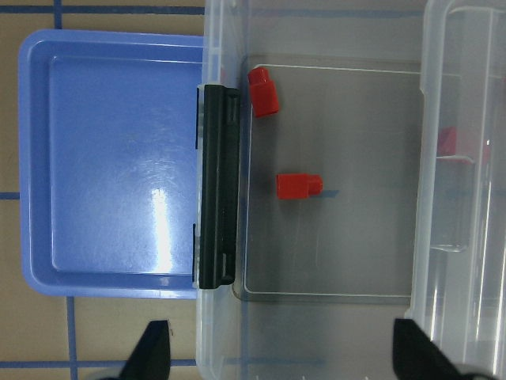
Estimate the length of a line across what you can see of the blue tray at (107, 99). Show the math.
Actual span ≈ 33.3 cm
Opposite edges: (103, 295), (111, 33)
Apparent span = √((111 - 103)² + (295 - 33)²) = 262 px
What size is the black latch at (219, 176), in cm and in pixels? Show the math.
Actual span ≈ 17.5 cm
Opposite edges: (214, 288), (223, 87)
Apparent span = √((223 - 214)² + (288 - 87)²) = 201 px
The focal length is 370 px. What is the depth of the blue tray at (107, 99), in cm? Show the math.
Depth = focal length × actual span / apparent span = 370 × 33.3 / 262 = 47.0 cm
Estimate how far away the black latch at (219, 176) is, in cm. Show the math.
Depth = focal length × actual span / apparent span = 370 × 17.5 / 201 = 32.2 cm
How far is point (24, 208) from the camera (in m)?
0.463
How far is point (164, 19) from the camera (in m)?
0.475
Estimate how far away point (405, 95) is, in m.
0.490
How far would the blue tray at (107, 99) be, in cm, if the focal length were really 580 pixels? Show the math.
Depth = focal length × actual span / apparent span = 580 × 33.3 / 262 = 73.7 cm
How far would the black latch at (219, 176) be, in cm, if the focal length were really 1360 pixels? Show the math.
Depth = focal length × actual span / apparent span = 1360 × 17.5 / 201 = 118.4 cm
